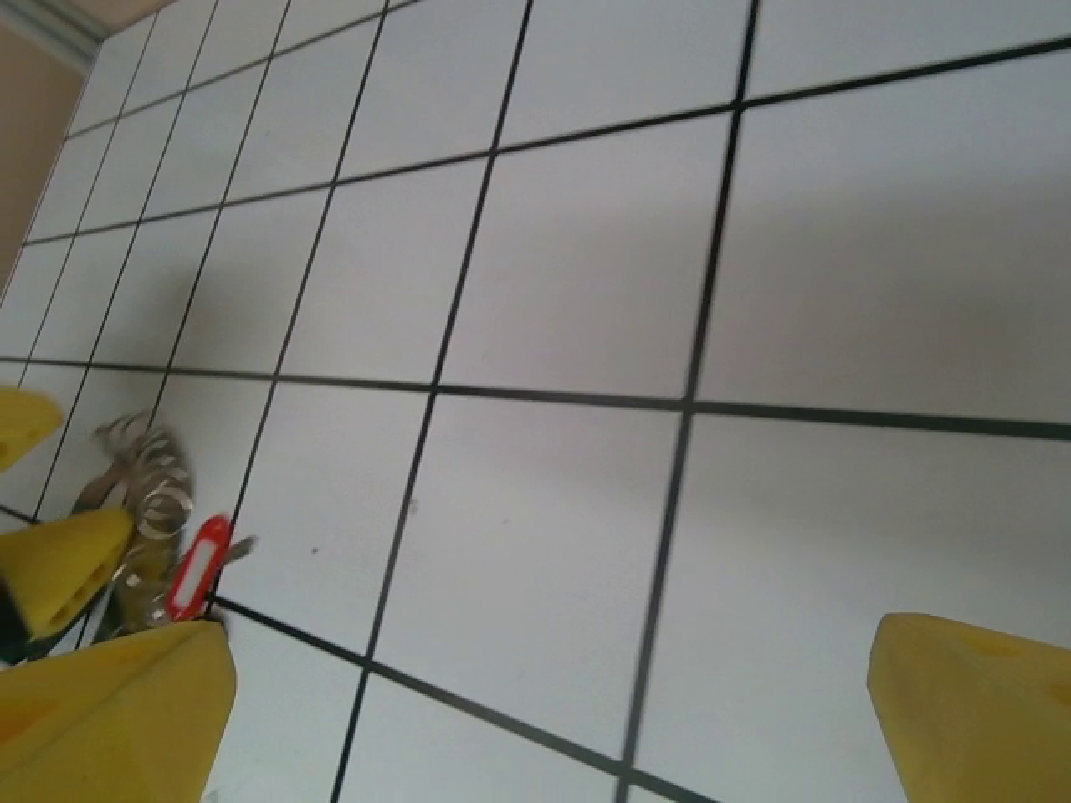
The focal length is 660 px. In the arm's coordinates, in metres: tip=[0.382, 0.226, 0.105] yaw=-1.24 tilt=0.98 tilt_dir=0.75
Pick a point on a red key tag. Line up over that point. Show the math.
Red key tag: at (203, 561)
Going straight down, the gripper lands at: (741, 662)
Offset right in the picture ~ -0.227 m
Offset up in the picture ~ 0.047 m
Picture right, in the arm's axes = (cos(yaw), sin(yaw)) = (cos(-1.24), sin(-1.24)) = (0.325, -0.946)
Picture up, in the arm's axes = (-sin(yaw), cos(yaw)) = (0.946, 0.325)
Move = offset right * picture right + offset up * picture up = -0.227 * (0.325, -0.946) + 0.047 * (0.946, 0.325) = (-0.029, 0.230) m
New position = tip + move = (0.382, 0.226) + (-0.029, 0.230) = (0.353, 0.456) m
Distance to move = sqrt((-0.029)**2 + 0.230**2) = 0.232 m
Lined up before the move (within 0.02 m)? 0.232 >= 0.02, so no
